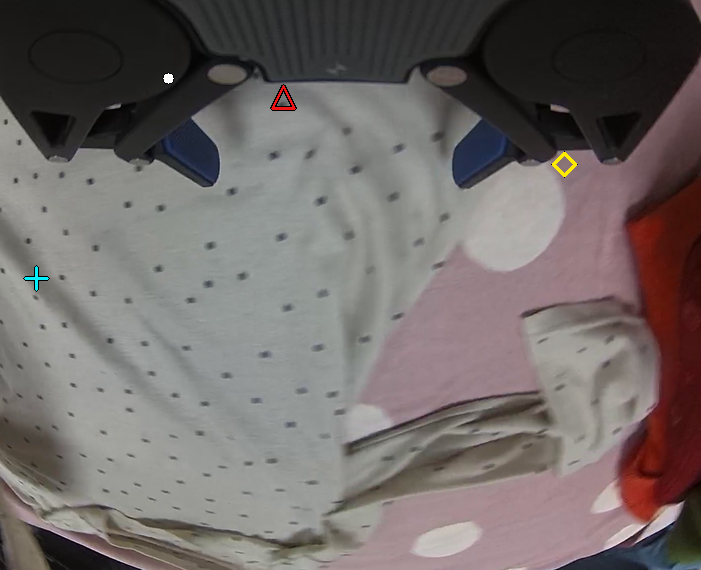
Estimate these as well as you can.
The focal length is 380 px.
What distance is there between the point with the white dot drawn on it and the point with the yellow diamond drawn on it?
209 millimeters
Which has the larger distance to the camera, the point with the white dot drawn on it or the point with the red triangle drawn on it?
The point with the red triangle drawn on it
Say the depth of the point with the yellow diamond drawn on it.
185 millimeters
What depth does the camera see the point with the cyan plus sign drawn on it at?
205 millimeters
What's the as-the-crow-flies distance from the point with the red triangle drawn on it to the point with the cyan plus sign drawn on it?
224 millimeters
